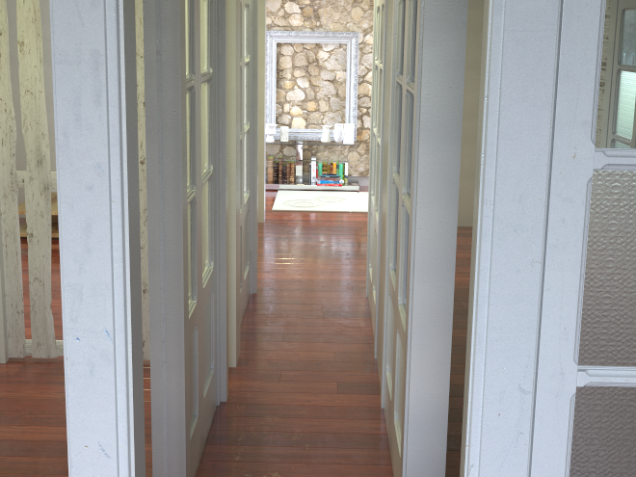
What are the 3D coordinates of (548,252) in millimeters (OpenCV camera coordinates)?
(438, 27, 1626)

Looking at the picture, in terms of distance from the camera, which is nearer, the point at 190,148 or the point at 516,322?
the point at 516,322

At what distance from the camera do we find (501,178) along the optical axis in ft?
5.19

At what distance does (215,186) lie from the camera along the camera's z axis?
396 cm

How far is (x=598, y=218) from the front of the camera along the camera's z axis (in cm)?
162

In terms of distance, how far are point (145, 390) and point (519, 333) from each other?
308 cm

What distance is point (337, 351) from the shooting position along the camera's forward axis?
16.3 feet

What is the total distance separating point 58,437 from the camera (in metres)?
3.89

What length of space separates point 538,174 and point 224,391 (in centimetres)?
297

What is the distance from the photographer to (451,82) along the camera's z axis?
2.72 metres

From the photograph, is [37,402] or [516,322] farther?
[37,402]

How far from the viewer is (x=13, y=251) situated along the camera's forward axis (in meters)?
4.61

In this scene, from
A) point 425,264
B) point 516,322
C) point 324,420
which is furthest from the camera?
point 324,420

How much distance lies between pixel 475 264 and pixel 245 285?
4.00 metres

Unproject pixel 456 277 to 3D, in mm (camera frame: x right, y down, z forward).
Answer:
(1047, 289, 6492)

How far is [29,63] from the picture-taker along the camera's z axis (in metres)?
4.37

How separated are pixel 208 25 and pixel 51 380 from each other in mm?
2070

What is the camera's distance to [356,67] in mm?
9732

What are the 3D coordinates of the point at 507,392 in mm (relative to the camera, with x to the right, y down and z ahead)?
(368, 299, 1682)

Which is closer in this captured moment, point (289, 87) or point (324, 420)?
point (324, 420)

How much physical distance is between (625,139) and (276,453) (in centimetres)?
259

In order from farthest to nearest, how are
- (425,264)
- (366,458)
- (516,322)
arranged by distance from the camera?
(366,458) > (425,264) > (516,322)

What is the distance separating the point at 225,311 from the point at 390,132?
46.5 inches
